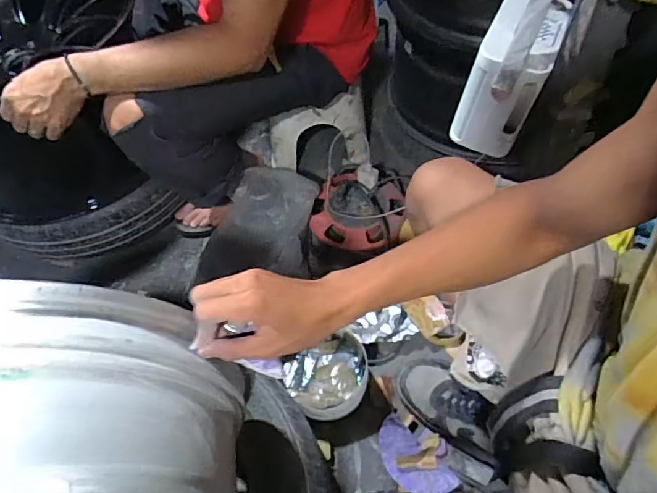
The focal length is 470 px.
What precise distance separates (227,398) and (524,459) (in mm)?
321

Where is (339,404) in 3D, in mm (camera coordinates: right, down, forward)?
(19, 258, 774)

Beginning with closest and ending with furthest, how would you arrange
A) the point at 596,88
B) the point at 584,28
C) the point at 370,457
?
the point at 584,28
the point at 596,88
the point at 370,457

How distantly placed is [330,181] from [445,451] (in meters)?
0.565

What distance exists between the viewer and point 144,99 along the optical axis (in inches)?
26.84

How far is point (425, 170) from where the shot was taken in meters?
0.624

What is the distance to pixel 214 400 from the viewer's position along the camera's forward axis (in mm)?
481

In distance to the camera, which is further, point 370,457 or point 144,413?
point 370,457

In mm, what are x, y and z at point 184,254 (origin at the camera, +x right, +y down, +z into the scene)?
(-306, 16, 1011)

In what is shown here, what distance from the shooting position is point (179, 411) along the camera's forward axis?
0.430m

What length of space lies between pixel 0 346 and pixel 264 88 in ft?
1.952

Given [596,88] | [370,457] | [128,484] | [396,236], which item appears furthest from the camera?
[396,236]

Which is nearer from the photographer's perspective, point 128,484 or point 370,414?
point 128,484

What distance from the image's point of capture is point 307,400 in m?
0.790

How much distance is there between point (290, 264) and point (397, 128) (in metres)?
0.425

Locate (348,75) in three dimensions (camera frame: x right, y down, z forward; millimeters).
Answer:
(38, -323, 893)

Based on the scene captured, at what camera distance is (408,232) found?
91.9 centimetres

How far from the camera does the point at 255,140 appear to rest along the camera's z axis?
1.212 metres

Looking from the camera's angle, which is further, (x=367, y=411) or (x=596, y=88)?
(x=367, y=411)

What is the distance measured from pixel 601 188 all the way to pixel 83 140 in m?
0.919

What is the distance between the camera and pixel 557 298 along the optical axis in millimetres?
539

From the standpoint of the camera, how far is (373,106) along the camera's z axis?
4.271 ft

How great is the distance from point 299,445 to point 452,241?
0.373 metres
